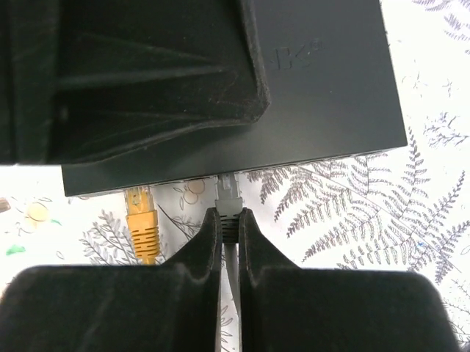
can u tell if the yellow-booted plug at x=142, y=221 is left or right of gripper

Left, no doubt.

